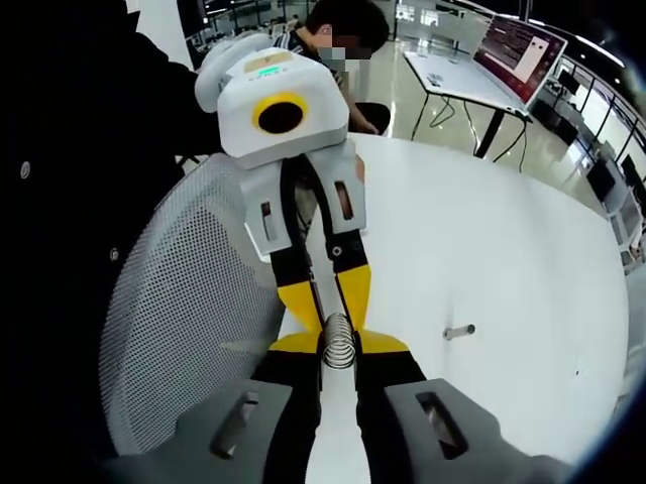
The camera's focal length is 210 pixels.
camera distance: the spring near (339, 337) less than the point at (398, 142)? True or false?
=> true
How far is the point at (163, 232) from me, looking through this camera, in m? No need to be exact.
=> 0.15 m
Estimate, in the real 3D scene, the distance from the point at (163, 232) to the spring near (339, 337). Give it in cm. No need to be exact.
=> 17 cm
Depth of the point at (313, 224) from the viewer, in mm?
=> 318 mm
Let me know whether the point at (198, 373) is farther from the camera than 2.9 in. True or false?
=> true
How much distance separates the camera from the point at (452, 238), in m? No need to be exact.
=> 0.29 m
